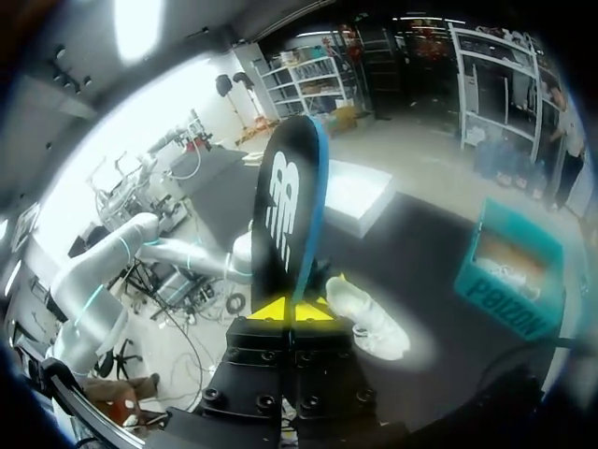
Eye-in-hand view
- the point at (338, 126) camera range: 3.03 m.
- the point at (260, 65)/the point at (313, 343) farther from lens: The point at (260, 65).
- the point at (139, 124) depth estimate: 2.68 m.
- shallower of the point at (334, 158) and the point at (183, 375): The point at (183, 375).
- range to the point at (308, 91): 3.36 m.
